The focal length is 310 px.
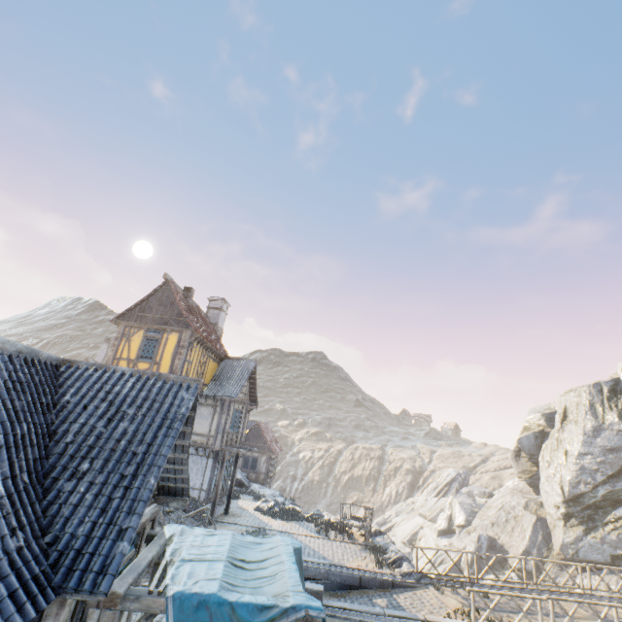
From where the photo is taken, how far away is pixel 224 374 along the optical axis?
70.2 ft

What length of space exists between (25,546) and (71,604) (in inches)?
47.7

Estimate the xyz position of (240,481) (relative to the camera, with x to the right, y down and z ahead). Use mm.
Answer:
(-6397, 15485, 28234)

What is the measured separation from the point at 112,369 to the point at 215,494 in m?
14.8

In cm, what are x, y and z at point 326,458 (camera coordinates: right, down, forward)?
(324, 3169, 6694)

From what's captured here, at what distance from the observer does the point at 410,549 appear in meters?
38.2

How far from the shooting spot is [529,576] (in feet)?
87.3

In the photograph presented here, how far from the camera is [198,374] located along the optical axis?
61.9ft

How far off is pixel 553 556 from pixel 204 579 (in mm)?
35403

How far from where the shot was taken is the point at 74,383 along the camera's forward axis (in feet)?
21.5

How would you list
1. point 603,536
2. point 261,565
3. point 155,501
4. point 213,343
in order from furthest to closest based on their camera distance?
1. point 603,536
2. point 213,343
3. point 155,501
4. point 261,565

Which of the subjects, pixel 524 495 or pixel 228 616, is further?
pixel 524 495

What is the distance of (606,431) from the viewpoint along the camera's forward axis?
979 inches

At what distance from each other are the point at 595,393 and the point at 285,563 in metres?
32.9

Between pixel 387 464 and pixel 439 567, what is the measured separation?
33.4m

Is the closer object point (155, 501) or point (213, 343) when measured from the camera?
point (155, 501)

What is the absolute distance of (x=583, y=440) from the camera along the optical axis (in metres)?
25.8

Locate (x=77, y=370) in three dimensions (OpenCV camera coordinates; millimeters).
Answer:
(-5167, 1321, 6875)

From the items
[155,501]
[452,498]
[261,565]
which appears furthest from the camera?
[452,498]

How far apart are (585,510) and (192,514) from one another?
29.8 metres

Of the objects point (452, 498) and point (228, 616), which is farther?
point (452, 498)

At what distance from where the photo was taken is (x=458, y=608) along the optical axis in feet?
38.7

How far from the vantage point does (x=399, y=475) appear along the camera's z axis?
5931 cm
